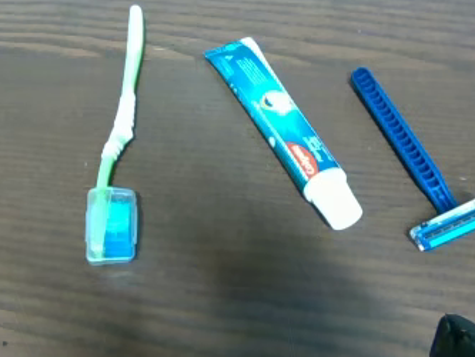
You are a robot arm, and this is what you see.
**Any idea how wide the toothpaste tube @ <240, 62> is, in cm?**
Just about 2.3 centimeters.

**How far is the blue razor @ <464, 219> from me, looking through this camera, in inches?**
The camera is 8.4 inches from the blue razor @ <464, 219>.

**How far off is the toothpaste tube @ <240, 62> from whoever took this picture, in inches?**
It's about 10.6 inches away.

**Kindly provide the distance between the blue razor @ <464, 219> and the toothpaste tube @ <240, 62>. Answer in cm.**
About 14.3 centimeters apart.

